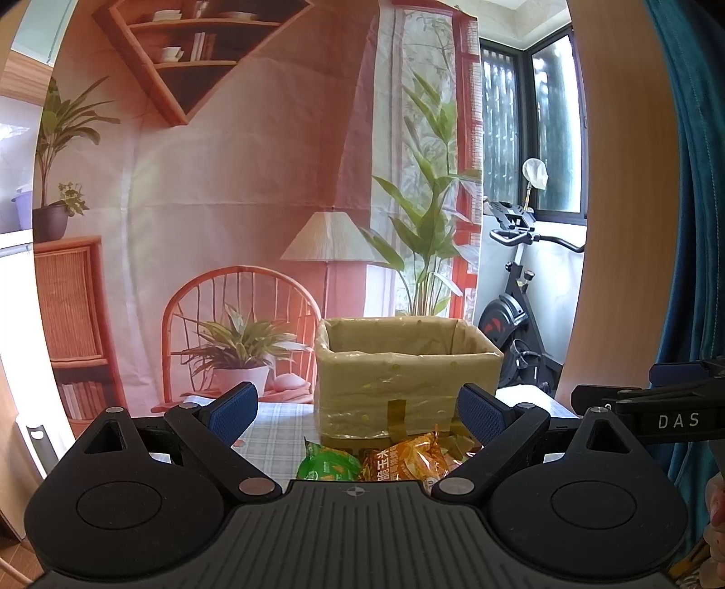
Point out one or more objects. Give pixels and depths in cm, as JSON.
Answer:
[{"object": "open cardboard box", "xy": [403, 381], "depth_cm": 49.7}, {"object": "printed room backdrop", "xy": [254, 181], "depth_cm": 70.2}]

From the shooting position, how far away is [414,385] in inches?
19.70

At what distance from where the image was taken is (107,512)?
4.2cm

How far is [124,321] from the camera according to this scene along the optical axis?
0.65 metres

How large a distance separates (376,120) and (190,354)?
0.74 m

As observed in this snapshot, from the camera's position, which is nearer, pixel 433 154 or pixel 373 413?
pixel 373 413

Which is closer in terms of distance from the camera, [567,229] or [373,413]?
[373,413]

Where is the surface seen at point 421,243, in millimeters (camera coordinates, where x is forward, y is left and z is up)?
(910, -183, 172)

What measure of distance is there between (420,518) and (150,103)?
33.25 inches

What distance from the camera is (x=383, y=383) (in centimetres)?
49.6

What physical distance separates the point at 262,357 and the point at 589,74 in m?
1.14

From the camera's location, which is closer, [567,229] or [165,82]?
[165,82]

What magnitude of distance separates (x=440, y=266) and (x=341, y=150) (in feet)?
1.39

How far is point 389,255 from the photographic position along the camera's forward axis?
2.896ft

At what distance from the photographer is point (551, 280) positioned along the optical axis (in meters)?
1.63

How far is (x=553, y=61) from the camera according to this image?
1496mm

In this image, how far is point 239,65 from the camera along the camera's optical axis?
1.982 ft

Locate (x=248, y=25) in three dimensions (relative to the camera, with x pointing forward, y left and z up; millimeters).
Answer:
(574, 256, 675)
